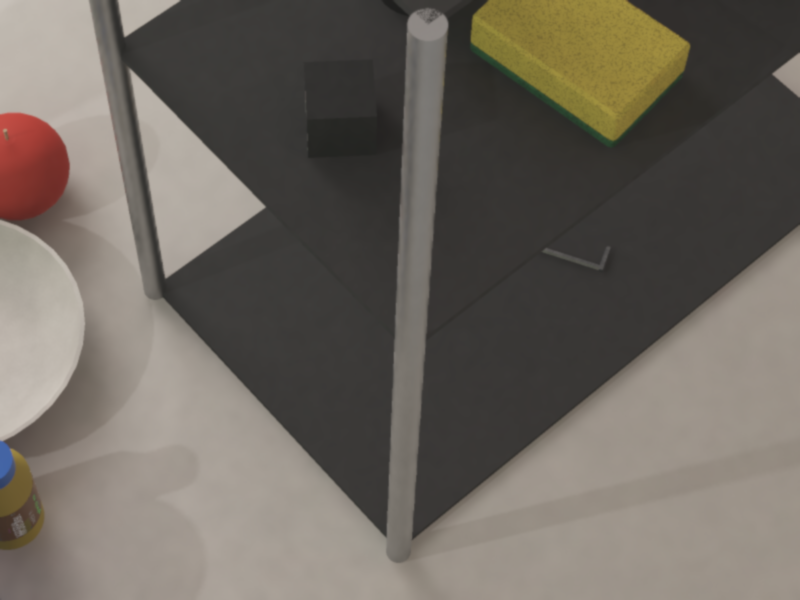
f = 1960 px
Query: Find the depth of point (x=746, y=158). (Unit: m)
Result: 1.40 meters
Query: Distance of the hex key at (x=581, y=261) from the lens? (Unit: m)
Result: 1.35 meters
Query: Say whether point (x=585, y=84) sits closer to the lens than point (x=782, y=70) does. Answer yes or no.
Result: yes
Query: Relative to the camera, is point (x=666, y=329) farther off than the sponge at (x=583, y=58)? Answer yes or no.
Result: yes
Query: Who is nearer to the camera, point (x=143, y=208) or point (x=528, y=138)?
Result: point (x=528, y=138)
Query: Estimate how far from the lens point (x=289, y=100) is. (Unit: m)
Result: 1.08 meters
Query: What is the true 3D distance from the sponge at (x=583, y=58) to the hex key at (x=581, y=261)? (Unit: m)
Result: 0.31 meters
